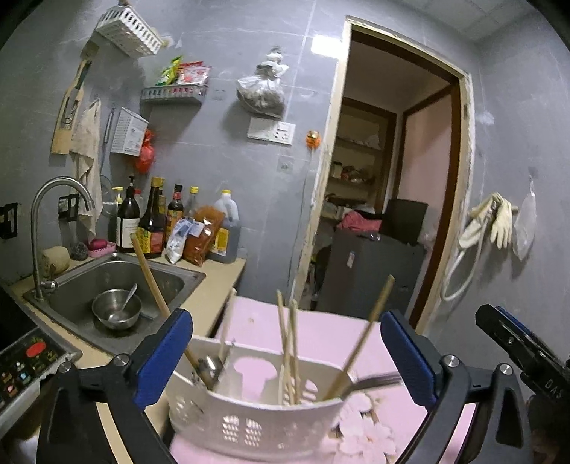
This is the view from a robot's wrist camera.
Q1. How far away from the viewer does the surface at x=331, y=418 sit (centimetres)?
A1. 15.9 cm.

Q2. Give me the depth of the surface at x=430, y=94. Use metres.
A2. 1.339 m.

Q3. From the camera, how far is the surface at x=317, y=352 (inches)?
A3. 15.6 in.

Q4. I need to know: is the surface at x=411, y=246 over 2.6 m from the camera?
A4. No.

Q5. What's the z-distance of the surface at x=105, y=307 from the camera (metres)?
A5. 0.514 m.

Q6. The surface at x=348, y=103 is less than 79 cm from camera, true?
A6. No.

